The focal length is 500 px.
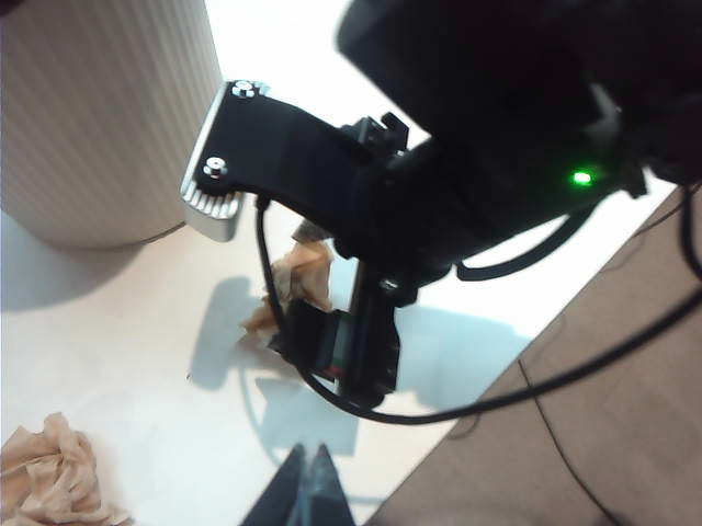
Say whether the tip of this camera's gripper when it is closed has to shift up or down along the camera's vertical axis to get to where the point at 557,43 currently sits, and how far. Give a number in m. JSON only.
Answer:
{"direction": "up", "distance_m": 0.096}

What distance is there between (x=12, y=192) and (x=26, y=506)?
18.7 cm

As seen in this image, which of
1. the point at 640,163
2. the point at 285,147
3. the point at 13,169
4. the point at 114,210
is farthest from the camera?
the point at 114,210

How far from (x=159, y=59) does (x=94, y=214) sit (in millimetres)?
121

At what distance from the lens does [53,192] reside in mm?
313

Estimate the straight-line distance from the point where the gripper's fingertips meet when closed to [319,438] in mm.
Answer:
226

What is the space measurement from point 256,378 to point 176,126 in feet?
0.564

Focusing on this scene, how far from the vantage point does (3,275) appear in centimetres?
37.3

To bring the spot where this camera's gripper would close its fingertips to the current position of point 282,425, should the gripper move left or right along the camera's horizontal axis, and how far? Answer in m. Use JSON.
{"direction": "left", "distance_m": 0.040}

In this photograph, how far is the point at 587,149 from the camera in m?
0.156

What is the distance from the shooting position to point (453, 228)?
0.200 metres

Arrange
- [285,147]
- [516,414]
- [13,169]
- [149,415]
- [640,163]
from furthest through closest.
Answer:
[516,414] > [149,415] > [13,169] > [285,147] > [640,163]

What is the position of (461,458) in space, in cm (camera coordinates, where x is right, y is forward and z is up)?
(20.1, 99.6, -38.8)

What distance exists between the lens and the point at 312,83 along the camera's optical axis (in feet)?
1.556

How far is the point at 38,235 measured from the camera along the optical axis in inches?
14.79

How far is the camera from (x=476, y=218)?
194mm

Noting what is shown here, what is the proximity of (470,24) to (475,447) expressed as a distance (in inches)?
39.33

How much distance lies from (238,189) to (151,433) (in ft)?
0.643

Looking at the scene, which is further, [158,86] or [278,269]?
[278,269]

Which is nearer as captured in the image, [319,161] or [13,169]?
[319,161]

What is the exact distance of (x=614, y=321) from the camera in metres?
1.141

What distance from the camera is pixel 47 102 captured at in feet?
0.831

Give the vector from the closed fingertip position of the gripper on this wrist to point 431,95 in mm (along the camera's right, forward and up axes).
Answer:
(31, 54, 88)

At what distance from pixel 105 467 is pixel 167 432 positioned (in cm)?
3.9

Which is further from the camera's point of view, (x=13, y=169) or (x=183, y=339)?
(x=183, y=339)

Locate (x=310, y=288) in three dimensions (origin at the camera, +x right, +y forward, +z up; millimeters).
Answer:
(-32, 327, -16)

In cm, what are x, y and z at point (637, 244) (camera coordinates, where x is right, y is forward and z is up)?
(68.7, 124.0, 4.8)
